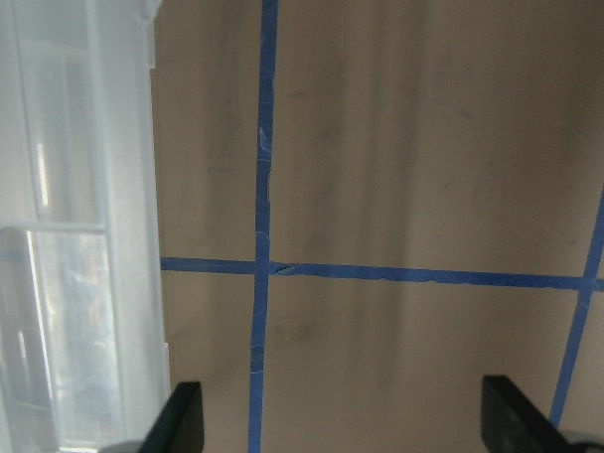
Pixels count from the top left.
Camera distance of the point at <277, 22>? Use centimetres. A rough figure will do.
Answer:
28 cm
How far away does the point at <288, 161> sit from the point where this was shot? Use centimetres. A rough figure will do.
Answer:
31 cm
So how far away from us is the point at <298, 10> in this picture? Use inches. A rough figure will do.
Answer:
11 in
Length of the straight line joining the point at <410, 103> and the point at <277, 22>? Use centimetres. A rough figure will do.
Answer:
10 cm
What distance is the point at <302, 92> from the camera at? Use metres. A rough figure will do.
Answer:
0.30 m
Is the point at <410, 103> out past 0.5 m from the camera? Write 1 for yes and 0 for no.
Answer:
0
